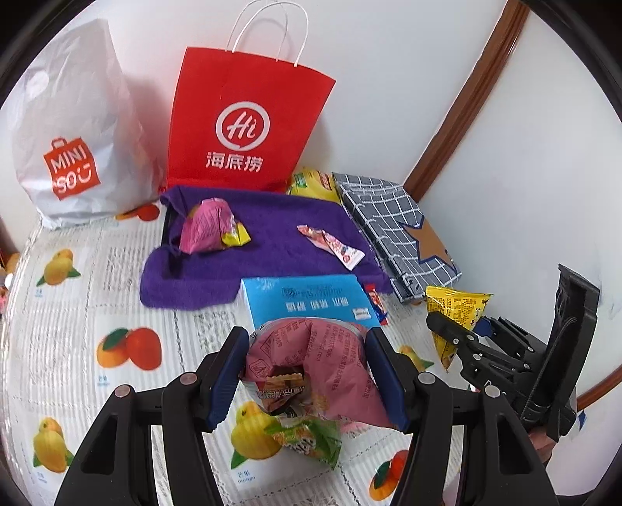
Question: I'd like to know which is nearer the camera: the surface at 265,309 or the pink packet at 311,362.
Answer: pink packet at 311,362

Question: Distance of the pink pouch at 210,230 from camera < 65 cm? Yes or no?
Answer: yes

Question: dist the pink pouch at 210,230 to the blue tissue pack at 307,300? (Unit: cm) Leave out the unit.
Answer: 15.3

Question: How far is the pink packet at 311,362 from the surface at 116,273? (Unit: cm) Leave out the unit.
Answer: 29.8

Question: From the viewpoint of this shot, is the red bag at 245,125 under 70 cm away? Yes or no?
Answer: yes

